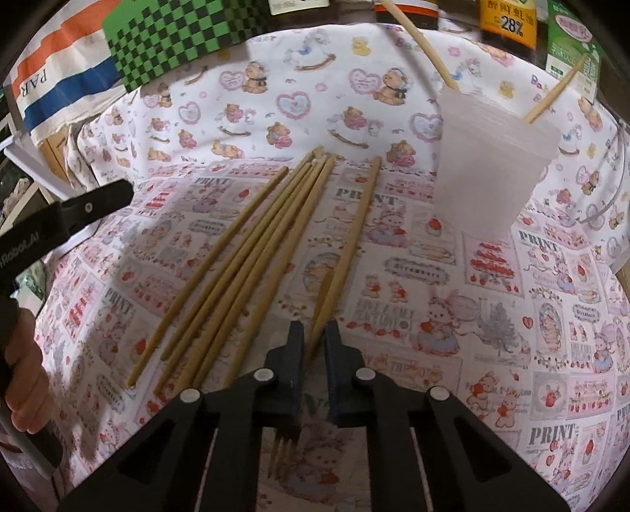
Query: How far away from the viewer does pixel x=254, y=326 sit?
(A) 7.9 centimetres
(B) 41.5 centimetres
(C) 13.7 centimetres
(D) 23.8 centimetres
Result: (C) 13.7 centimetres
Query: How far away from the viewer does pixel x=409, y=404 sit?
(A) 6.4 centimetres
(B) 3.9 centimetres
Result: (A) 6.4 centimetres
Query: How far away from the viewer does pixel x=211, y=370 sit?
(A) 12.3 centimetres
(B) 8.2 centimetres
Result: (A) 12.3 centimetres
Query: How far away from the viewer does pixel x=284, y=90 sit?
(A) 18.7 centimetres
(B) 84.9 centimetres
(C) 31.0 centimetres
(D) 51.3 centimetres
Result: (A) 18.7 centimetres
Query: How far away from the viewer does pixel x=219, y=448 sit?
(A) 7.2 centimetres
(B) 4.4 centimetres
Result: (B) 4.4 centimetres
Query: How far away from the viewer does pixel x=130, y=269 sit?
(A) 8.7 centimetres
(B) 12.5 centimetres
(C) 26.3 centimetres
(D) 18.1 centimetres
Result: (D) 18.1 centimetres
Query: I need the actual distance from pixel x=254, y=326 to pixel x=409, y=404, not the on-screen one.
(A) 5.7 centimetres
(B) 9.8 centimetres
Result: (B) 9.8 centimetres
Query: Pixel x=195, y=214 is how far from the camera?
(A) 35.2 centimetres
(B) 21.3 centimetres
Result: (B) 21.3 centimetres
